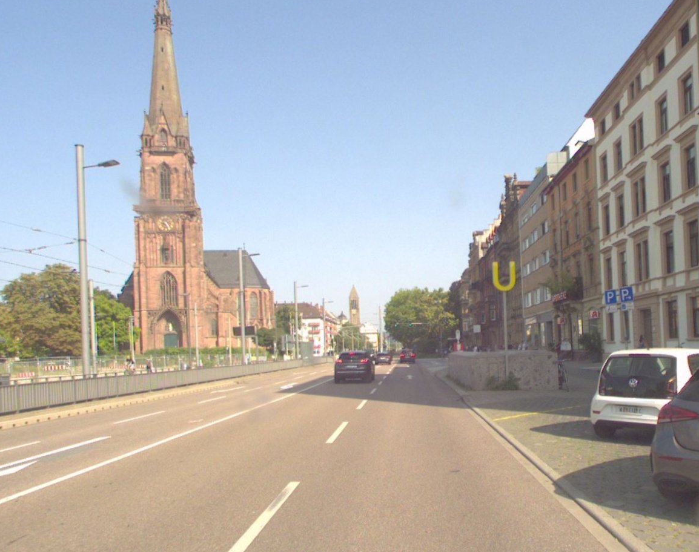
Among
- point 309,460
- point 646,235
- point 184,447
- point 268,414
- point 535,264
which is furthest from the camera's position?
point 535,264

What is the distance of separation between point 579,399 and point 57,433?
43.7ft

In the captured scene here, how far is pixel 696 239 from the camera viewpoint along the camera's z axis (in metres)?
26.4

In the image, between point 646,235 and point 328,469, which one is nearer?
point 328,469

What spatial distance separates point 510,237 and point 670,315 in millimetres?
45179

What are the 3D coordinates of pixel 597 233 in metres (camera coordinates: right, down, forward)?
(17.02, -2.80, 38.99)

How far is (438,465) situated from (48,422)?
13598 millimetres

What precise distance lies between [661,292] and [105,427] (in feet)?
87.1

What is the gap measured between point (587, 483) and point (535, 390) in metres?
14.1

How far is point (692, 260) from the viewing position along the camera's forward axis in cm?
2642

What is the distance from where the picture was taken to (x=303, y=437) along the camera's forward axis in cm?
1034

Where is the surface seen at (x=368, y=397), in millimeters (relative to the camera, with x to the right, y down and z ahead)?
(727, 4088, 19636)

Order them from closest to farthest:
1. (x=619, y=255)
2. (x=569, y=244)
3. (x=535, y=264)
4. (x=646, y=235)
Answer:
(x=646, y=235) → (x=619, y=255) → (x=569, y=244) → (x=535, y=264)

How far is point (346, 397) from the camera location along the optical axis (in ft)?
64.7

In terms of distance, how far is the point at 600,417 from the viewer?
29.2 feet

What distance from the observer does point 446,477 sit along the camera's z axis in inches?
263

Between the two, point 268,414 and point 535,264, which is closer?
point 268,414

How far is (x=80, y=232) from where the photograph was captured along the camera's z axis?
2200 cm

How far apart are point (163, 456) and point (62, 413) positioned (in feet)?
38.1

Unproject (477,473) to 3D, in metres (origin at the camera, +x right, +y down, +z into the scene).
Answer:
(1.56, 2.34, 6.72)

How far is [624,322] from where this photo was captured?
34696mm

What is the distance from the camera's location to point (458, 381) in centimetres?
2459

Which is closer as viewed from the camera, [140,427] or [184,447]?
[184,447]
